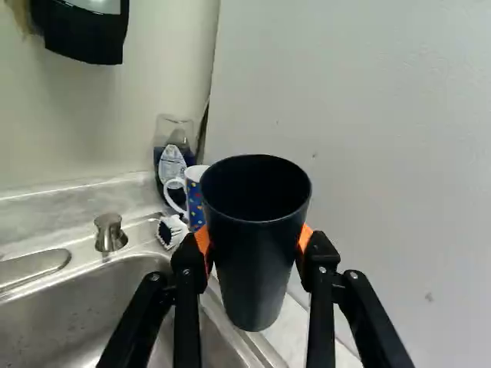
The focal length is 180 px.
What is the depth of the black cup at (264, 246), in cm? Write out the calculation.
Actual size ≈ 15.1 cm
Edge pixels: (251, 154), (275, 320)
Size in pixels = √((275 - 251)² + (320 - 154)²) = 168 px
Depth = focal length × actual size / size in pixels = 180 × 15.1 / 168 = 16.2 cm
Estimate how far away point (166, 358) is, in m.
0.373
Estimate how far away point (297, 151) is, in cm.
28.8
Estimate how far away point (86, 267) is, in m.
0.311
